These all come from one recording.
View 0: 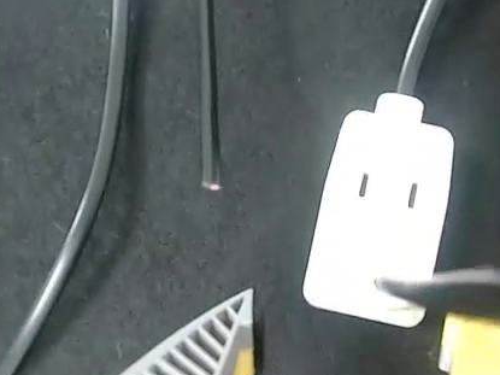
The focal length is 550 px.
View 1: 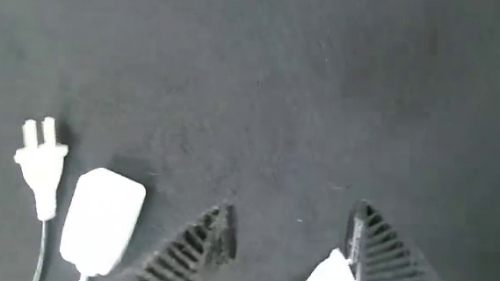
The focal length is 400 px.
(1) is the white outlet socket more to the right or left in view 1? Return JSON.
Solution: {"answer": "left"}
